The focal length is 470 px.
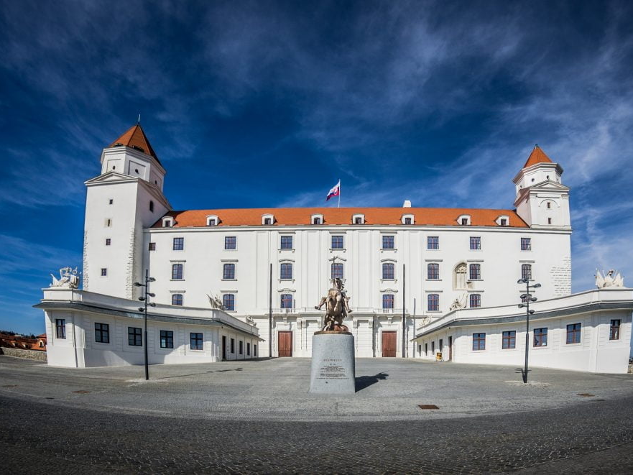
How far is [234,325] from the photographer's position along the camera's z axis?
129 ft

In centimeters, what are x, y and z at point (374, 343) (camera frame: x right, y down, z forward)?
(619, 1123, 5018)

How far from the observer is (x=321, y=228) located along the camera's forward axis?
53.8 m

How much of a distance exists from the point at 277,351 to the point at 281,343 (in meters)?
0.99

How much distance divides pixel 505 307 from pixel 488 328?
6.93ft

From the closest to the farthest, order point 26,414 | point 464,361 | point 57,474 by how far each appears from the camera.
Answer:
point 57,474, point 26,414, point 464,361

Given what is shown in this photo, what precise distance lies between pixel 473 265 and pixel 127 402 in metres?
43.6

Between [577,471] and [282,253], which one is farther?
[282,253]

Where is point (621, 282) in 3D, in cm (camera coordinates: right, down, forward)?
(1750, 257, 2674)

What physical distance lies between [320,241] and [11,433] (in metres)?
45.3

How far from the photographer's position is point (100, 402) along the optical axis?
14.9 meters

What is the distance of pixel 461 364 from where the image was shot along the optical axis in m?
30.4

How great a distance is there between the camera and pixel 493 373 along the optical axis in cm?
2379

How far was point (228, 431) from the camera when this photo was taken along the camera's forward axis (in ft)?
33.1

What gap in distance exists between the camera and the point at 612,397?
1493cm

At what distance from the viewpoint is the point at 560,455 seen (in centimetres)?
757

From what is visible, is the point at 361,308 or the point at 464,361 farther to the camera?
the point at 361,308

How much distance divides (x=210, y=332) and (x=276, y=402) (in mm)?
20530

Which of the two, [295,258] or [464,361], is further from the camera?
[295,258]

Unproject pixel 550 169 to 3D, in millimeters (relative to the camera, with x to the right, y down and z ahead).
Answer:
(27429, -7892, 54740)

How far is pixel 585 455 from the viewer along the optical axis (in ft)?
24.3

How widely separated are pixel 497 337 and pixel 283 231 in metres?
27.9

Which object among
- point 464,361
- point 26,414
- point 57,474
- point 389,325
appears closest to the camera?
point 57,474
